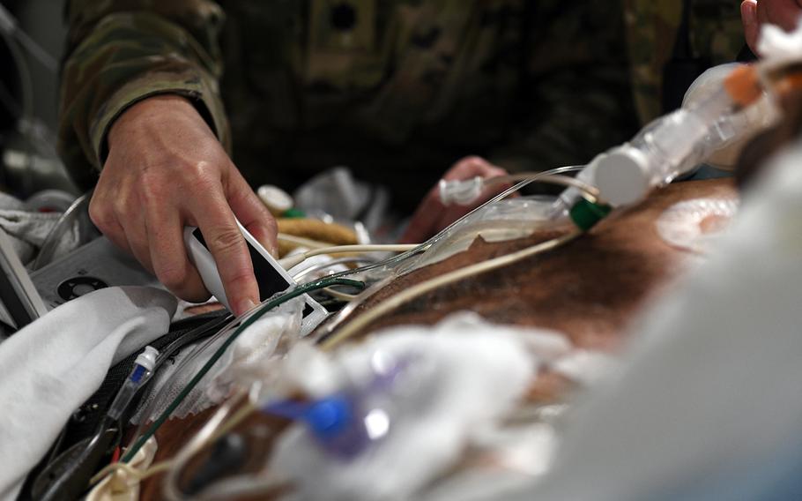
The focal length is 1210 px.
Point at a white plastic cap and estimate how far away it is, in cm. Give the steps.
Pixel: (622, 175)
Edges: (610, 203), (635, 148)
Size in the image = √((635 - 610)² + (203 - 148)²) = 60 px
Real size ≈ 4.0 cm
Distance = focal length × real size / size in the image = 1210 × 4.0 / 60 = 80.7 cm
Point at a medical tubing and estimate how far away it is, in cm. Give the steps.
Pixel: (458, 221)
Edges: (330, 276), (582, 165)
Size in the image = √((582 - 330)² + (276 - 165)²) = 275 px
Real size ≈ 22.9 cm
Distance = focal length × real size / size in the image = 1210 × 22.9 / 275 = 100.8 cm
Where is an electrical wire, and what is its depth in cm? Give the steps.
Pixel: (466, 270)
Edges: (323, 347), (596, 193)
Size in the image = √((596 - 323)² + (347 - 193)²) = 313 px
Real size ≈ 21.4 cm
Distance = focal length × real size / size in the image = 1210 × 21.4 / 313 = 82.7 cm
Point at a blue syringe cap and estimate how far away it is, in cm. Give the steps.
Pixel: (330, 416)
Edges: (308, 426), (352, 406)
Size in the image = √((352 - 308)² + (426 - 406)²) = 48 px
Real size ≈ 2.8 cm
Distance = focal length × real size / size in the image = 1210 × 2.8 / 48 = 70.6 cm
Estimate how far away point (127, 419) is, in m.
0.933
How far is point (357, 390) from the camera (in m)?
0.714
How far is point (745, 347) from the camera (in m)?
0.646
